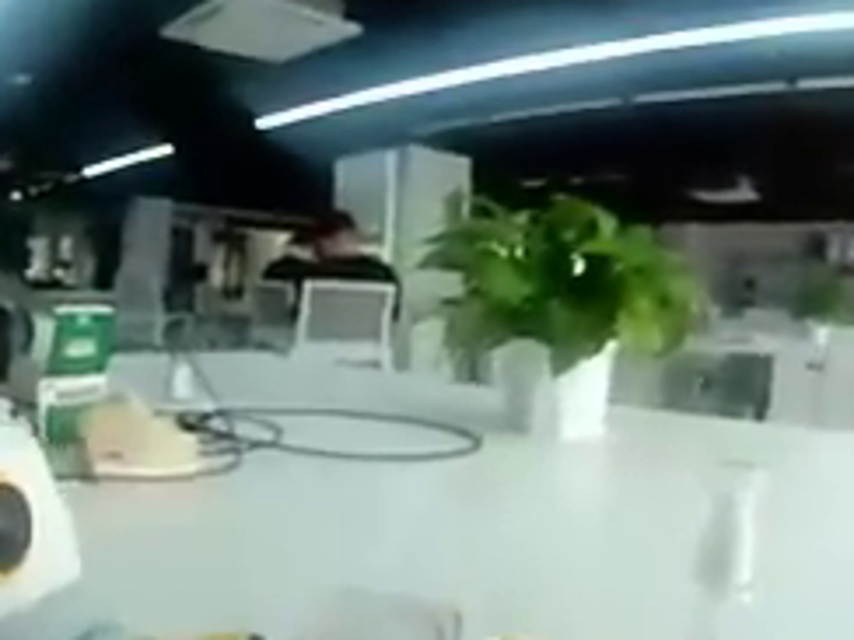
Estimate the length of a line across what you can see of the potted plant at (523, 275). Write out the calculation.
Real size ~ 25.0 cm
Edges: (462, 221), (611, 354)
Apparent size = sqrt((611 - 462)**2 + (354 - 221)**2) = 200 px
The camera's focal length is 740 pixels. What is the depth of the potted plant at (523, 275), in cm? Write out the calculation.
Depth = focal length * real size / apparent size = 740 * 25.0 / 200 = 92.5 cm
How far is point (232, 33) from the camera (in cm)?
390.8
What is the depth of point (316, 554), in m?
0.495
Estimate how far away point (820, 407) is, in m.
1.047
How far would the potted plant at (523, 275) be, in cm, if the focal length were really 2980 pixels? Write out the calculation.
Depth = focal length * real size / apparent size = 2980 * 25.0 / 200 = 372.5 cm
